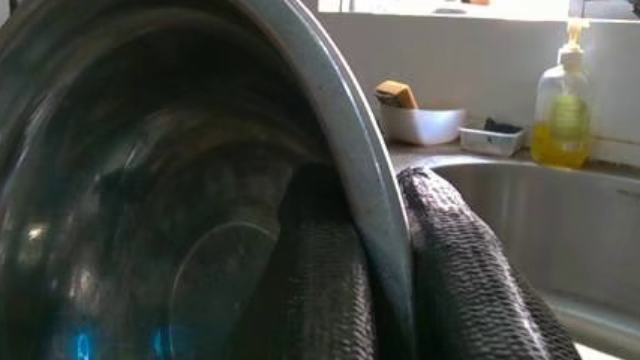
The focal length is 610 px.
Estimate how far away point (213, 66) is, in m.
0.143
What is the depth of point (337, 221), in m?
0.075
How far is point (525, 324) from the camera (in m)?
0.062
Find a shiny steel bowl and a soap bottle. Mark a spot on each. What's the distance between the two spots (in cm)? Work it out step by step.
Shiny steel bowl: at (95, 233), depth ≈ 16.9 cm
Soap bottle: at (564, 92), depth ≈ 79.3 cm
Gap across the image ≈ 39.3 cm
Depth gap = 79.3 - 16.9 = 62.4 cm
Total distance = √(gap across the image² + depth gap²) = √(39.3² + 62.4²) = 73.7 cm
